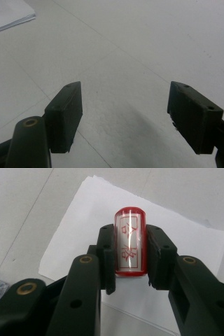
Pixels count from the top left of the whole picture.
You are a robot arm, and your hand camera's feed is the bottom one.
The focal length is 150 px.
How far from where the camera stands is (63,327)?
0.046 metres

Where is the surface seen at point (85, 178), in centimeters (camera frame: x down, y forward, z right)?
(-7.3, 15.3, -2.6)

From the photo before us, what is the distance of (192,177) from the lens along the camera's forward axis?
157mm

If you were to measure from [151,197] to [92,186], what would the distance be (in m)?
0.060

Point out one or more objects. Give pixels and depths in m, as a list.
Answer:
- red stamp (129, 243): 0.100 m
- paper (75, 227): 0.143 m

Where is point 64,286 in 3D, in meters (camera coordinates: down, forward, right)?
(0.014, 0.062, -0.019)

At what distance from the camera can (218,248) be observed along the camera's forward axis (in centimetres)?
14.3

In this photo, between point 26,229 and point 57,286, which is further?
point 26,229

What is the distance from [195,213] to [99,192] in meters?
0.099

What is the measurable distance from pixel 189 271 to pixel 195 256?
0.085 m

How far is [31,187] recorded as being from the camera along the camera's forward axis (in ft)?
0.497

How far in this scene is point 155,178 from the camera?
15.5 cm

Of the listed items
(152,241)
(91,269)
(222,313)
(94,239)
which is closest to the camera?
(222,313)

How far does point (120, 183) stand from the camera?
6.04 inches

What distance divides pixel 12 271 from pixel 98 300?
11.4 cm

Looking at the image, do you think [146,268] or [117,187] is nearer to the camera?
[146,268]

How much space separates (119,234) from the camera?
104 mm

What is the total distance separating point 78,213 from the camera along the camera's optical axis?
0.145m
